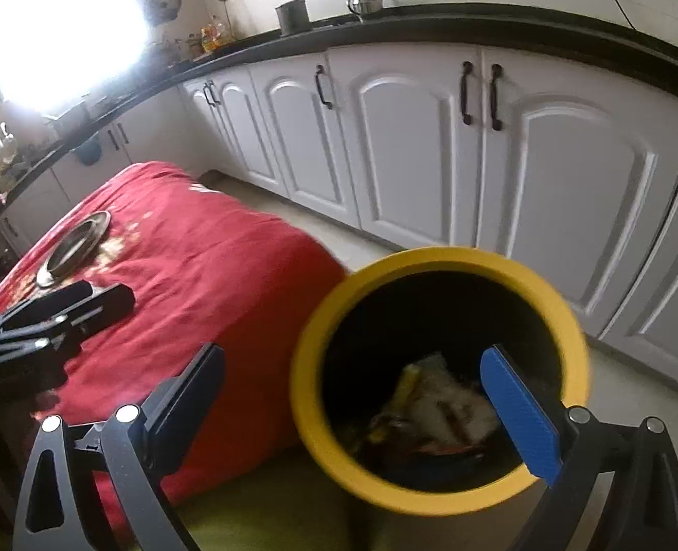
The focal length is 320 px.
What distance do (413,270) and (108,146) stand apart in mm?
1661

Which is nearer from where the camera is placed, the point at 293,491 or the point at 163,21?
the point at 293,491

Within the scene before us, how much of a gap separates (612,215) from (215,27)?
208.0 cm

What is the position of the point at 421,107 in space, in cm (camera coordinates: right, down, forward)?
(16.6, -34.1, 56.3)

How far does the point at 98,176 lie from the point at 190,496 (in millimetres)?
1669

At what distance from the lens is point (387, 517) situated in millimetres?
248

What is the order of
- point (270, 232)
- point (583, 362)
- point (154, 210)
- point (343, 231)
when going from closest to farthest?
point (583, 362) → point (270, 232) → point (154, 210) → point (343, 231)

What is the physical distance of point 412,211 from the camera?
799 millimetres

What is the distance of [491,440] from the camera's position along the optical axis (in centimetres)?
33.9

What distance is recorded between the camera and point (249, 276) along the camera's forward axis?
288 millimetres

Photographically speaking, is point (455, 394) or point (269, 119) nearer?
point (455, 394)

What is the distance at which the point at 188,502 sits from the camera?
19.2 cm

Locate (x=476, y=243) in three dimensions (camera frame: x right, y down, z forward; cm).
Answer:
(32.7, -7.4, 70.3)

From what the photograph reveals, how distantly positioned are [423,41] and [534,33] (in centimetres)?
21.9

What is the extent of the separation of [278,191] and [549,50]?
1.14 meters

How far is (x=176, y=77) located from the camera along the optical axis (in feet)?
4.04

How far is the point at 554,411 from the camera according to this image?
6.6 cm

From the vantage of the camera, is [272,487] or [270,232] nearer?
[272,487]

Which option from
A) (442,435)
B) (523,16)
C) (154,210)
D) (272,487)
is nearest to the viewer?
(272,487)

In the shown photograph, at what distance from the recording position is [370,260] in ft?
3.35

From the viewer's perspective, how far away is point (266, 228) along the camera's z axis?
1.108ft

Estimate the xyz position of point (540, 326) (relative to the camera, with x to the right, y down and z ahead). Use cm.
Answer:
(20.1, 5.4, 26.8)

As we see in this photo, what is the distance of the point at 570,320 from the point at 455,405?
206mm
